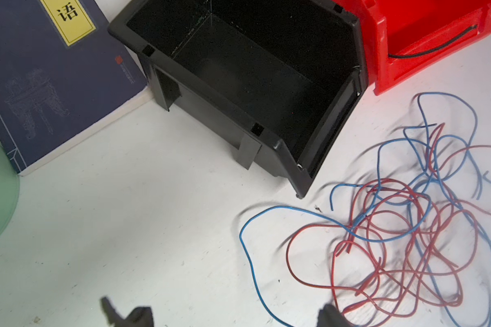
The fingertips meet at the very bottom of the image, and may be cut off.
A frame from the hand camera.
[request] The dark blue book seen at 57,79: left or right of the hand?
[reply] The dark blue book seen at 57,79? left.
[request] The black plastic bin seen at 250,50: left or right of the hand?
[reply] The black plastic bin seen at 250,50? right.
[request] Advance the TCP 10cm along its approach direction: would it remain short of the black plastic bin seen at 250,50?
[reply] Yes
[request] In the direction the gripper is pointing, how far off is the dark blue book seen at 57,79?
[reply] It's 0.188m.
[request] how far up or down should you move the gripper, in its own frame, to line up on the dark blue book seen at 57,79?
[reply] It's 0.039m up.
